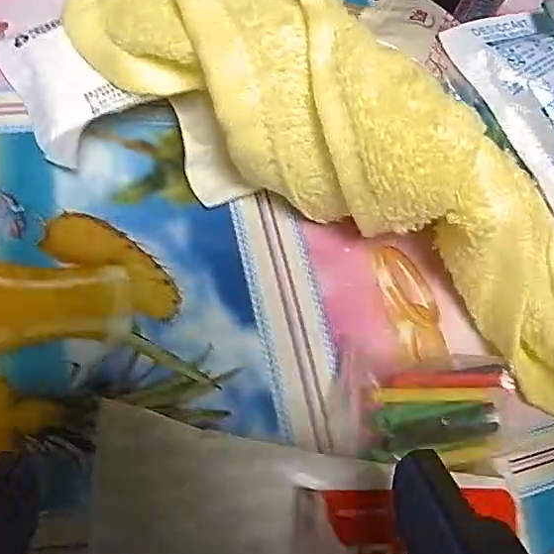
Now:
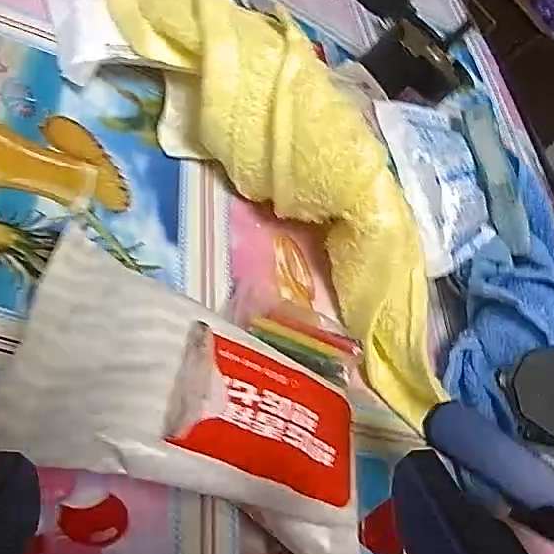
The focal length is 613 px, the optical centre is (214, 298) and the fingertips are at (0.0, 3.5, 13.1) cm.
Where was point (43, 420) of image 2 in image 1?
out of view
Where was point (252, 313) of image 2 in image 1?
[369, 384]
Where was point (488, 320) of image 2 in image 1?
out of view
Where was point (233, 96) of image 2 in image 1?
[261, 112]
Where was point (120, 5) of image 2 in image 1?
[85, 39]
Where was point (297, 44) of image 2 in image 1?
[319, 9]
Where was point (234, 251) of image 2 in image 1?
[327, 299]
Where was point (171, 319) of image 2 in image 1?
[266, 500]
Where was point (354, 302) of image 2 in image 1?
[488, 311]
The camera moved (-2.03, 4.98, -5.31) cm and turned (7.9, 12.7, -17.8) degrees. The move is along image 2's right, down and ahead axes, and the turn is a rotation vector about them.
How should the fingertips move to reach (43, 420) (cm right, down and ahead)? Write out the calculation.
In image 1: out of view, so can't triangulate
Estimated depth ~ 14.9 cm
Right of the camera ~ -4.3 cm
Down from the camera ~ 3.1 cm
From the fingertips = (right, down, depth) - fingertips = (-4.3, 3.1, 14.9) - (0.0, 3.5, 13.1) = (-4.3, -0.4, 1.8) cm
Between the fingers? no
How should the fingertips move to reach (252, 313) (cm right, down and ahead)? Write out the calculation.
In image 1: (369, 384)
Lens distortion: small
Corrected for the turn = (369, 384) rotated by (-7.9, -12.7, 17.8) degrees = (188, 491)
Parallax in y = 491 - 313 = 178 px
Pixels from centre = 491 - 298 = 193 px
Depth = (focal length * move down - pixels from centre * move ahead) / parallax = (613 * 4.98 - 193 * (-5.31)) / 178 = (3052.74 - (-1024.83)) / 178 = 4077.57 / 178 = 22.9 cm
Right of the camera = (x - centre x) * depth / focal length = (252 - 214) * 22.9 / 613 = 1.4 cm
Down from the camera = (y - centre y) * depth / focal length = (313 - 298) * 22.9 / 613 = 0.6 cm
From the fingertips = (right, down, depth) - fingertips = (1.4, 0.6, 22.9) - (0.0, 3.5, 13.1) = (1.4, -2.9, 9.8) cm
Between the fingers? no
